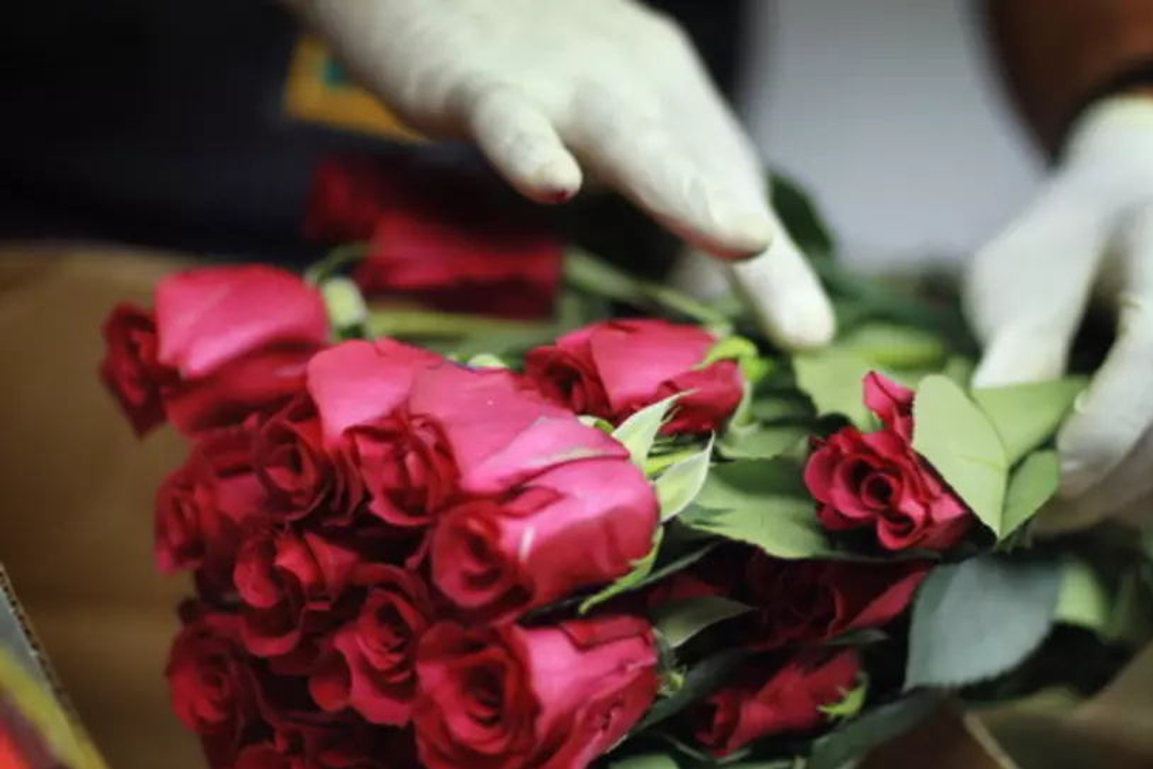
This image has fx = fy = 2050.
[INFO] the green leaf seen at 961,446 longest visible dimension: 47mm
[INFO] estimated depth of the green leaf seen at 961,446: 565mm
